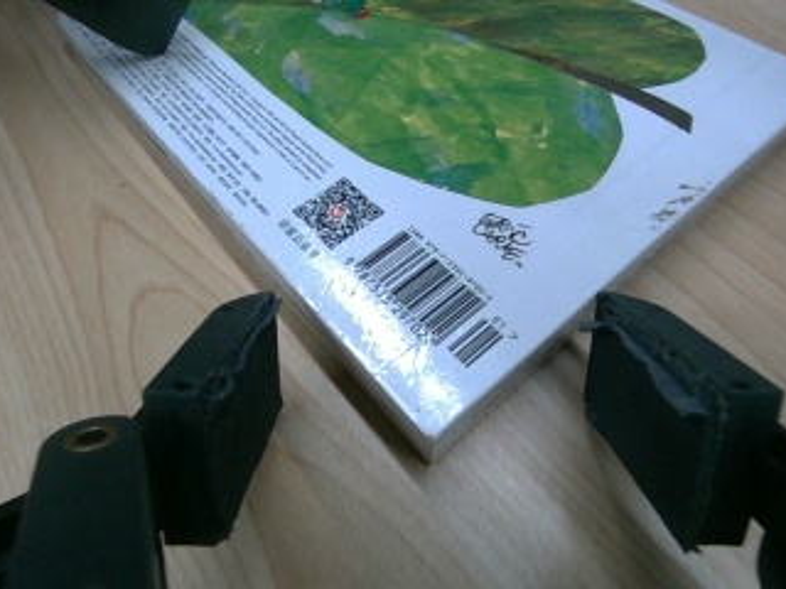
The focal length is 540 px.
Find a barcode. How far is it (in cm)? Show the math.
Pixel: (411, 278)
Endpoints: (382, 249), (458, 325)
Size in the image = √((458 − 382)² + (325 − 249)²) = 107 px
Physical size ≈ 1.9 cm
Depth = focal length × physical size / size in the image = 540 × 1.9 / 107 = 9.6 cm
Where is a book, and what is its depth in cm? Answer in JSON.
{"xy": [450, 153], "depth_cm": 10.5}
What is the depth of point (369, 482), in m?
0.101
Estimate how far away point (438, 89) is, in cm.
12.0
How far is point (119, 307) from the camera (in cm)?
12.2
